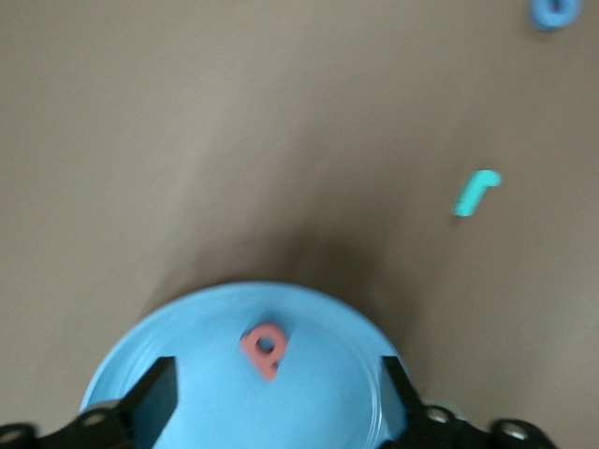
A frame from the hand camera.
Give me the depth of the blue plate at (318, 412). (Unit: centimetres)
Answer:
22.9 centimetres
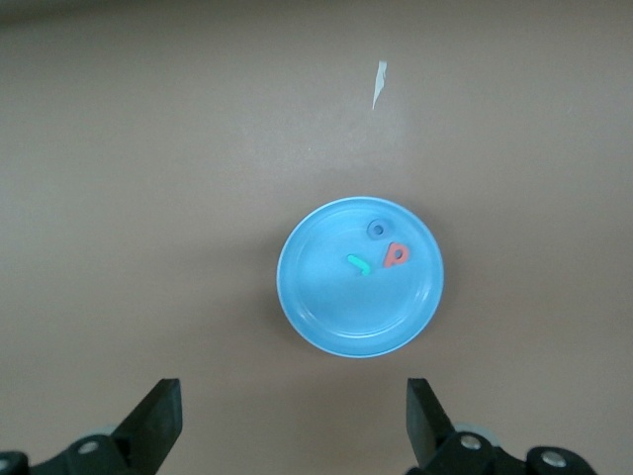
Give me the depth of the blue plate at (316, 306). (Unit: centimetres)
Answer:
47.3 centimetres
